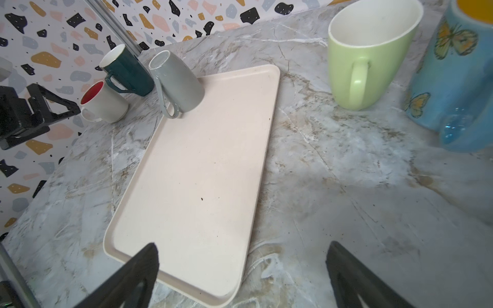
left or right: which way does the tray at (187, 205) go to reach the blue butterfly mug at (445, 74)?
Answer: right
i need to know: does the blue butterfly mug at (445, 74) go farther from the camera or closer to the camera when it's moved to the tray at (187, 205)?
Answer: farther
which way must the white mug at (103, 104) travel sideways to end up centred in the photo?
Answer: right
Toward the blue butterfly mug at (445, 74): does the white mug at (103, 104) go closer to the camera or farther from the camera?
Answer: closer
Tell me whether the lime-green mug at (372, 30) has to head closer to the camera or farther from the camera to reach the pale grey mug at (178, 86).
Answer: farther
Imagine someone sliding the lime-green mug at (372, 30) over to the pale grey mug at (178, 86). Right or left, in the image?
Answer: left
Is the pale grey mug at (178, 86) narrow enough to fit in the gripper, which opens to 0.19 meters?
Answer: Yes
